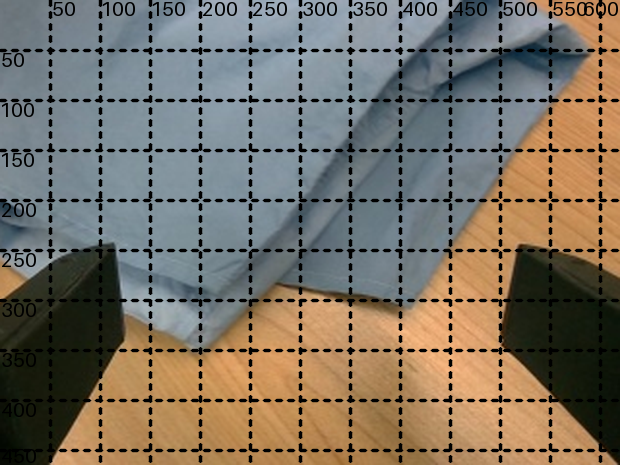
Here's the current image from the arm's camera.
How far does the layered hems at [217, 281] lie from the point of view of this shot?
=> Roughly 5.2in.
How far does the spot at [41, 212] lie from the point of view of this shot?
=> Roughly 5.6in.
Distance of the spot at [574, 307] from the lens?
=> Roughly 3.0in.
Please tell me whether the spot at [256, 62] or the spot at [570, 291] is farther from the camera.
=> The spot at [256, 62].
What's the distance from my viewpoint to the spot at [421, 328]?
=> Roughly 6.2in.
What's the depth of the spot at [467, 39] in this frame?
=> Roughly 7.6in.
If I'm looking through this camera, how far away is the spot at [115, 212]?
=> Roughly 5.8in.
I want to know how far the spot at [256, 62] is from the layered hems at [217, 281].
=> Roughly 3.7in.
